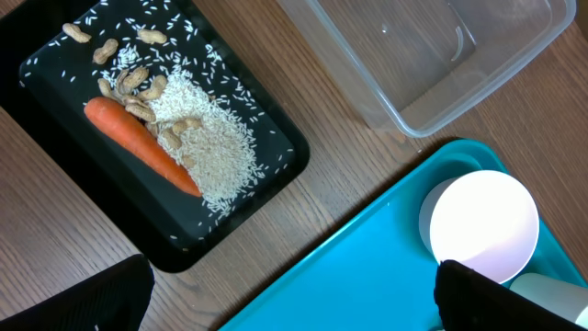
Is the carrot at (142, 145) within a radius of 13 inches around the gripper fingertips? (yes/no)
yes

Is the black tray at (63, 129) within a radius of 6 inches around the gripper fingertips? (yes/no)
no

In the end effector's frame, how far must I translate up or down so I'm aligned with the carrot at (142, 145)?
down 1.4 inches

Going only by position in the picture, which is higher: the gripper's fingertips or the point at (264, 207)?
the point at (264, 207)

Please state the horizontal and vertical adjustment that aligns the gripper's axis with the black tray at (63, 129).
left 9.2 inches, down 1.0 inches

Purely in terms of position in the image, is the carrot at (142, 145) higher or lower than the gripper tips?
higher

